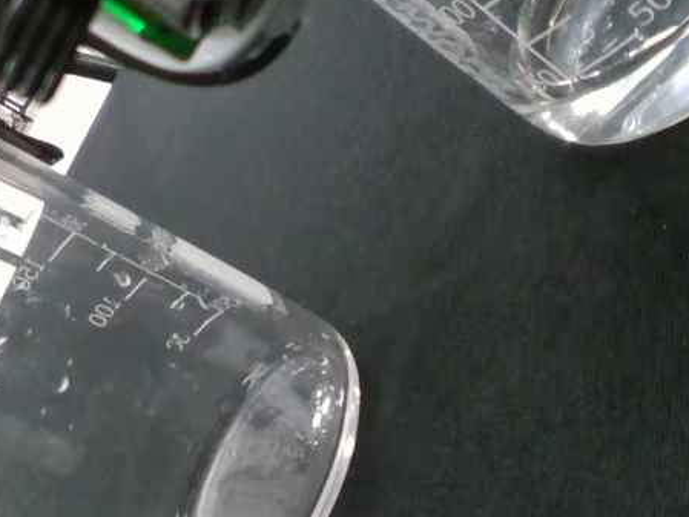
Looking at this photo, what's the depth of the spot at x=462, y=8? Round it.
~0.13 m

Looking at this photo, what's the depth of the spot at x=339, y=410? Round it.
~0.17 m

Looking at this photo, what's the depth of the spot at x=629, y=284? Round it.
~0.13 m

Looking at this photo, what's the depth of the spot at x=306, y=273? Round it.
~0.22 m

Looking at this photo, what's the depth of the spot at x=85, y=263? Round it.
~0.14 m

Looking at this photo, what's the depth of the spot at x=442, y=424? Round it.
~0.15 m

